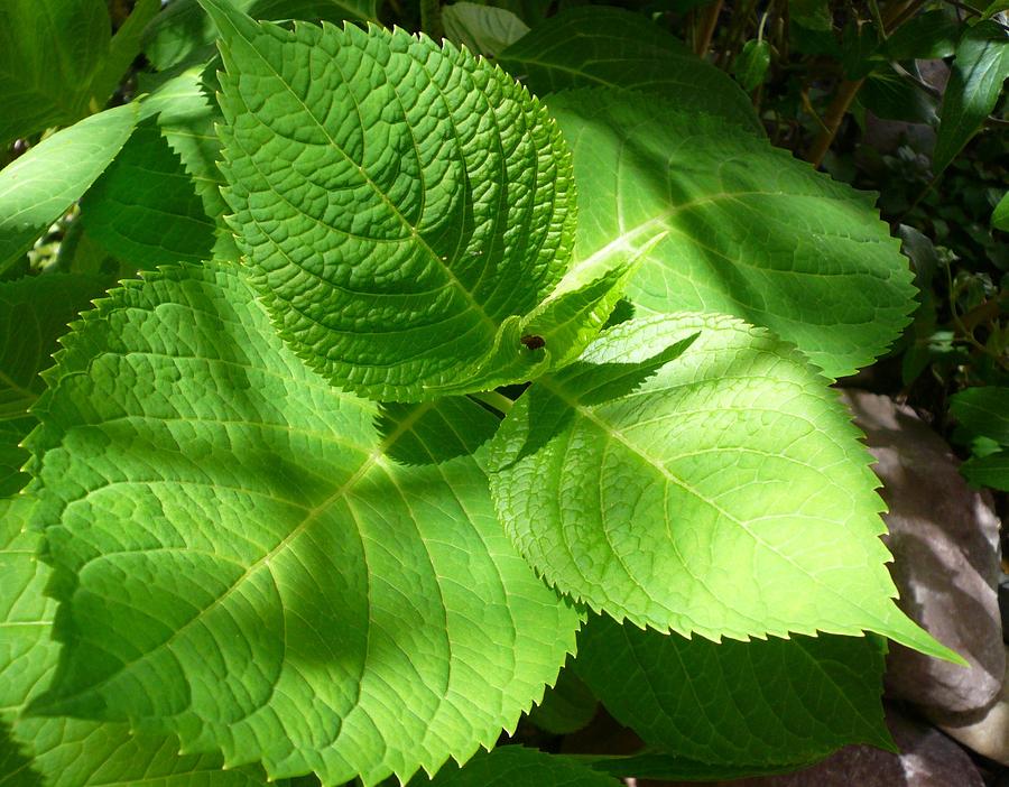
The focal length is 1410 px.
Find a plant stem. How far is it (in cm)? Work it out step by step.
Location: (833, 120)
Edge pixels: (812, 164), (853, 80)
Size in the image = √((853 − 812)² + (164 − 80)²) = 93 px
Physical size ≈ 3.8 cm
Depth = focal length × physical size ÷ size in the image = 1410 × 3.8 ÷ 93 = 57.6 cm
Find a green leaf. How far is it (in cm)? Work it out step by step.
Location: (700, 487)
Edge pixels: (515, 409), (955, 658)
Size in the image = √((955 − 515)² + (658 − 409)²) = 506 px
Physical size ≈ 13.0 cm
Depth = focal length × physical size ÷ size in the image = 1410 × 13.0 ÷ 506 = 36.2 cm
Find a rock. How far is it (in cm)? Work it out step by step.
Location: (937, 562)
Edge pixels: (888, 398), (969, 712)
Size in the image = √((969 − 888)² + (712 − 398)²) = 324 px
Physical size ≈ 12.8 cm
Depth = focal length × physical size ÷ size in the image = 1410 × 12.8 ÷ 324 = 55.7 cm
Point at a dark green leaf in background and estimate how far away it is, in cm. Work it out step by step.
Location: (737, 692)
Edge pixels: (577, 672), (880, 707)
Size in the image = √((880 − 577)² + (707 − 672)²) = 305 px
Physical size ≈ 9.1 cm
Depth = focal length × physical size ÷ size in the image = 1410 × 9.1 ÷ 305 = 42.1 cm
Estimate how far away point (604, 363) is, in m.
0.38
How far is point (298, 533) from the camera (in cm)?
34.6
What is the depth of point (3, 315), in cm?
42.6
